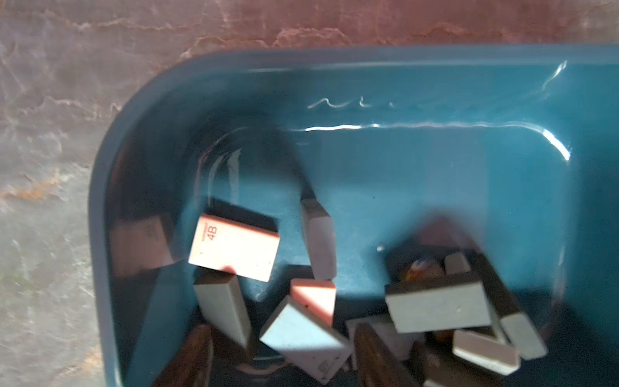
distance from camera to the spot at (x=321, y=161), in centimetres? It's roughly 15 centimetres from the lens.
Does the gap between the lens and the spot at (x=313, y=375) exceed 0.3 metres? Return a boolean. False
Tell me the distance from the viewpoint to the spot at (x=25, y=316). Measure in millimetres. Depth: 137 millimetres.
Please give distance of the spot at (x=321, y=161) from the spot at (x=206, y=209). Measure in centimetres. Roughly 7 centimetres.
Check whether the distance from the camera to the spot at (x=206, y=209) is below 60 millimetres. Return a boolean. False
